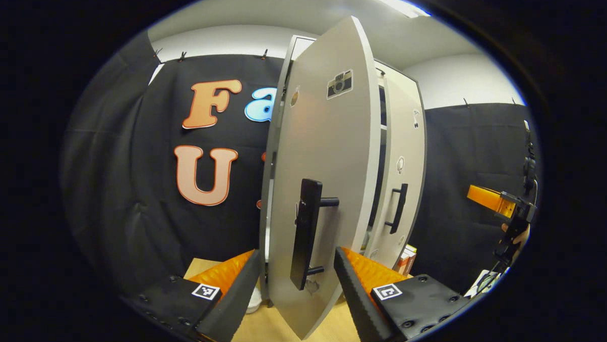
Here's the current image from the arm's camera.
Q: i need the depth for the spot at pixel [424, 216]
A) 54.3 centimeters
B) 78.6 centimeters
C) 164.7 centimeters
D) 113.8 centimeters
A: B
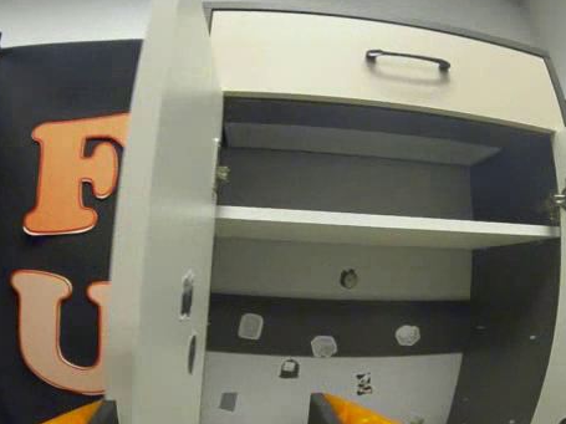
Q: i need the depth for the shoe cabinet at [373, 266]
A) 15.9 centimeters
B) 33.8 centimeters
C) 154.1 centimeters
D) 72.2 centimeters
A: D
